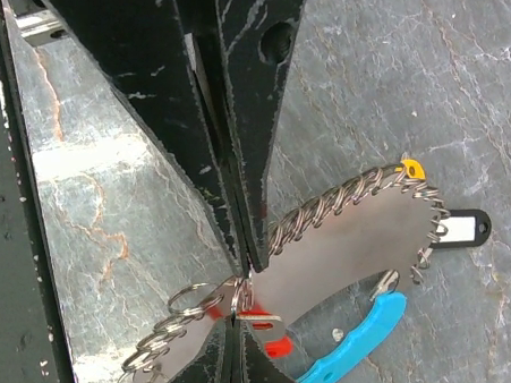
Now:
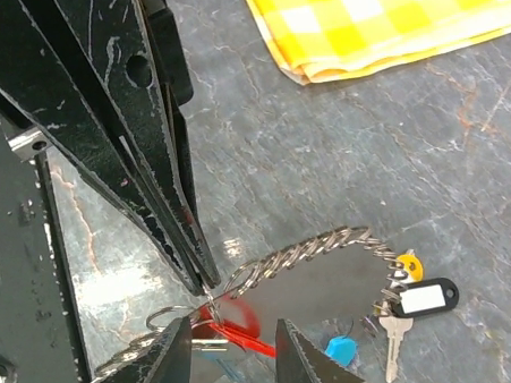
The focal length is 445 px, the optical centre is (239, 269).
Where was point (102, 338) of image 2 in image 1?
[68, 234]
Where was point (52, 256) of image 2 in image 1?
[7, 125]
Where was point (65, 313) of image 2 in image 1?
[22, 199]
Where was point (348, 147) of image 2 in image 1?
[386, 37]
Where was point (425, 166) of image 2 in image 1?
[470, 75]
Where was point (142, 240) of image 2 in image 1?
[123, 120]
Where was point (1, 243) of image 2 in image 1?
out of view
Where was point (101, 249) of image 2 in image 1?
[71, 124]
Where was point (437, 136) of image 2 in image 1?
[491, 39]
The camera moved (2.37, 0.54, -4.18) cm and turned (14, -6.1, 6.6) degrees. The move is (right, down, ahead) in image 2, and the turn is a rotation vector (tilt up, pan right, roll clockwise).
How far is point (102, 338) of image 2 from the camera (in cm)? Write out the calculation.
In image 1: (68, 234)
Lens distortion: small
Corrected for the turn = (68, 234) rotated by (-14, 6.1, -6.6) degrees = (122, 360)
Parallax in y = 360 − 338 = 22 px
Pixels from centre = 360 − 269 = 91 px
Depth = (focal length × move down − pixels from centre × move ahead) ÷ parallax = (445 × 0.54 − 91 × (-4.18)) ÷ 22 = (240.3 − (-380.38)) ÷ 22 = 620.68 ÷ 22 = 28.2 cm
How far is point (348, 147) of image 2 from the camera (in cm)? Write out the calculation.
In image 1: (386, 37)
Lens distortion: small
Corrected for the turn = (386, 37) rotated by (-14, 6.1, -6.6) degrees = (403, 140)
Parallax in x = 403 − 348 = 55 px
Pixels from centre = 403 − 239 = 164 px
Depth = (focal length × move right − pixels from centre × move ahead) ÷ parallax = (445 × 2.37 − 164 × (-4.18)) ÷ 55 = (1054.65 − (-685.52)) ÷ 55 = 1740.17 ÷ 55 = 31.6 cm
